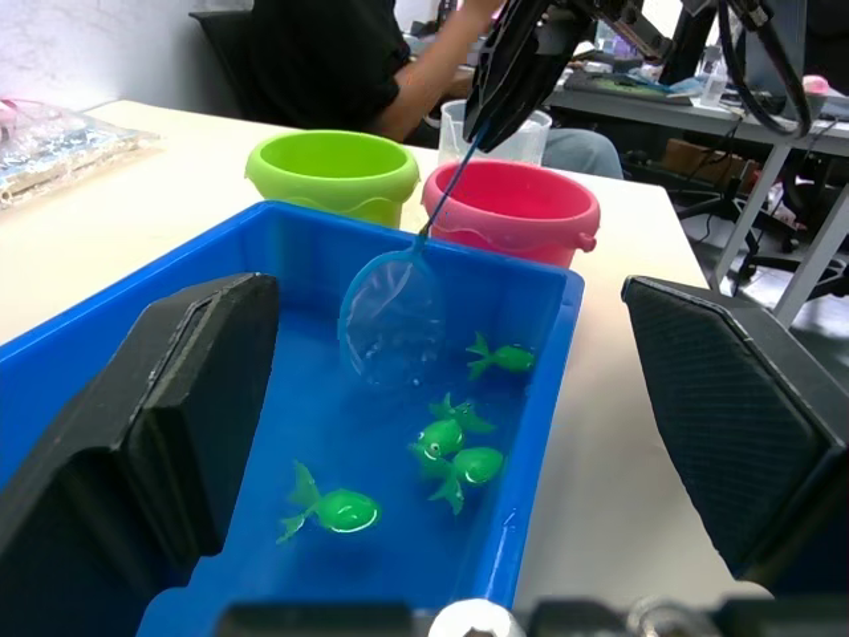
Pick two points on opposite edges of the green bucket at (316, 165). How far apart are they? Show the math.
True size: about 11.3 cm
Edge pixels: (252, 151), (413, 188)
Size in pixels = sqrt((413 - 252)^2 + (188 - 151)^2) = 165 px
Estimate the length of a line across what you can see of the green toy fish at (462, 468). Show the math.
True size: about 3.0 cm
Edge pixels: (432, 499), (483, 447)
Size in pixels = sqrt((483 - 432)^2 + (499 - 447)^2) = 73 px
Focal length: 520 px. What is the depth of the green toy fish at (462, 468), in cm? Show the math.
Distance from the camera = focal length * true size / size in pixels = 520 * 3.0 / 73 = 21.4 cm
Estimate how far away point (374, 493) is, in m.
0.22
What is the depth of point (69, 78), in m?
0.71
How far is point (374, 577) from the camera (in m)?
0.19
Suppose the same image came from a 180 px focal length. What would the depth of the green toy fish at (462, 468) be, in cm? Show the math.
Distance from the camera = focal length * true size / size in pixels = 180 * 3.0 / 73 = 7.4 cm
